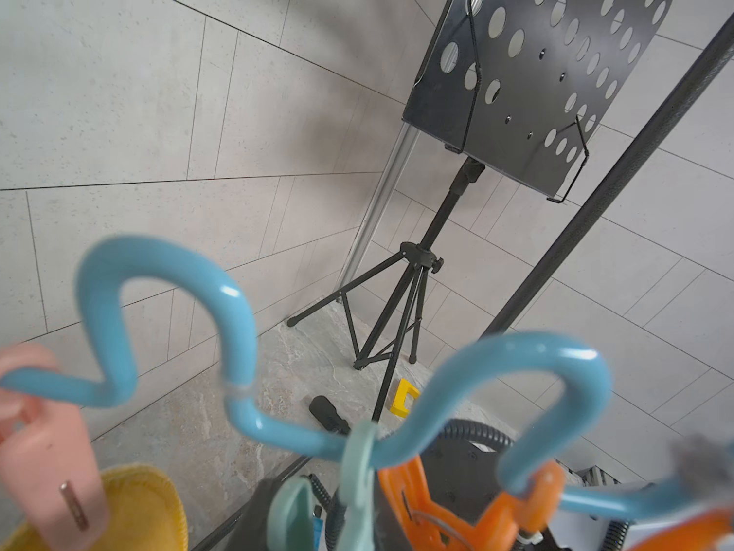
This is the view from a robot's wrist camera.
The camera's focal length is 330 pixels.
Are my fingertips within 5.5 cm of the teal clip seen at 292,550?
yes
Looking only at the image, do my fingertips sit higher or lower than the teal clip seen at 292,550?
higher
